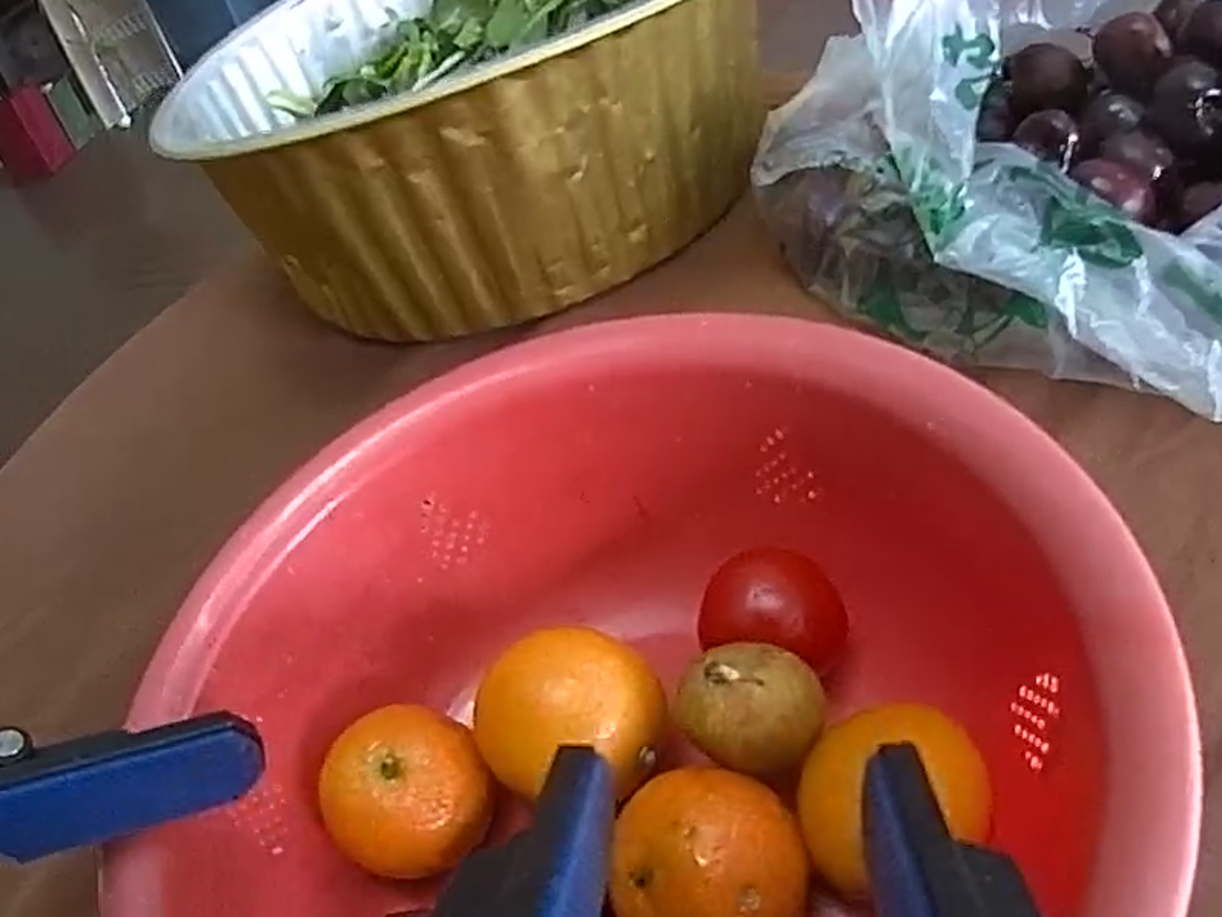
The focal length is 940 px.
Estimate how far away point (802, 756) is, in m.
0.17
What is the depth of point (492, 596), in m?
0.22
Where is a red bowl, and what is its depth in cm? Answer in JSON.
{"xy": [579, 476], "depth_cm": 21.5}
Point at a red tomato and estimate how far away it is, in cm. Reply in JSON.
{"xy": [768, 595], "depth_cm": 18.8}
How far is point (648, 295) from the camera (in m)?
0.31
